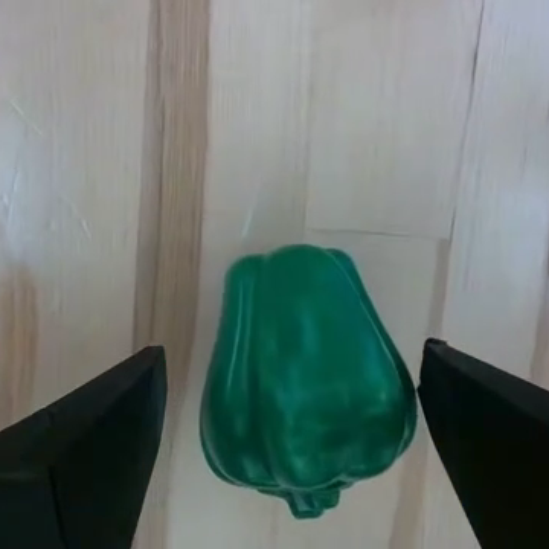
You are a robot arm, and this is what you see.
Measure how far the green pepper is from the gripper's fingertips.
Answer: It measures 1.2 cm.
